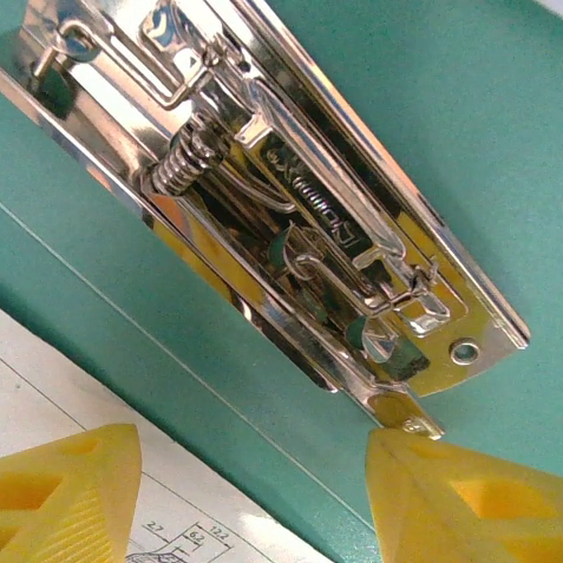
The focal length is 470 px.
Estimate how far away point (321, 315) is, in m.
0.083
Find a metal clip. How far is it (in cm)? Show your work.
Pixel: (192, 105)
Edge pixels: (194, 258), (341, 98)
Span in pixels = √((341 - 194)² + (258 - 98)²) = 217 px
Real span ≈ 3.4 cm
Depth = focal length × real span / span in pixels = 470 × 3.4 / 217 = 7.4 cm
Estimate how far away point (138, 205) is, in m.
0.077
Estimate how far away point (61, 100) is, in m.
0.071
